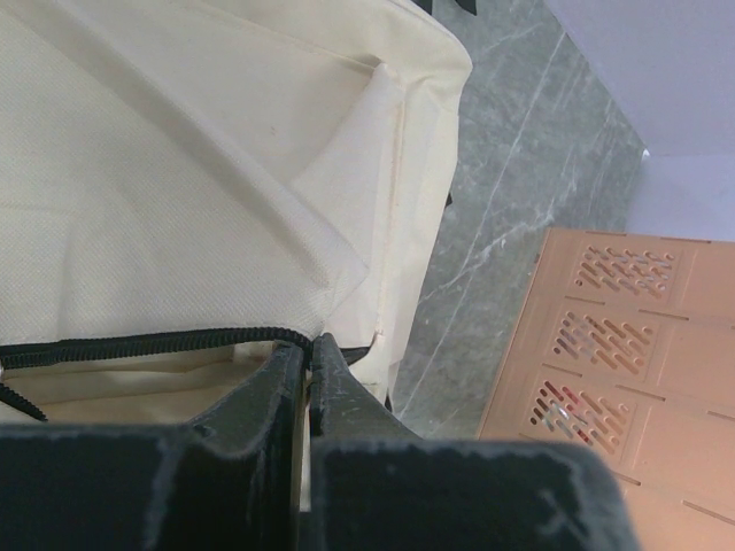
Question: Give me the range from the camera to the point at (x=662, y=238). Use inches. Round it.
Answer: 21 in

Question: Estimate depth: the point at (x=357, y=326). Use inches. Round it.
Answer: 10 in

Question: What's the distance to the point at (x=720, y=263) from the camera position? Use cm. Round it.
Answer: 49 cm

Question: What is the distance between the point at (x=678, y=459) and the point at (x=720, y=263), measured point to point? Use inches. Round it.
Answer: 7 in

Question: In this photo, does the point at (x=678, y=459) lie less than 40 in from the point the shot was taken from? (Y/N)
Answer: Y

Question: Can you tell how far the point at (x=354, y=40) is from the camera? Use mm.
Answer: 250 mm

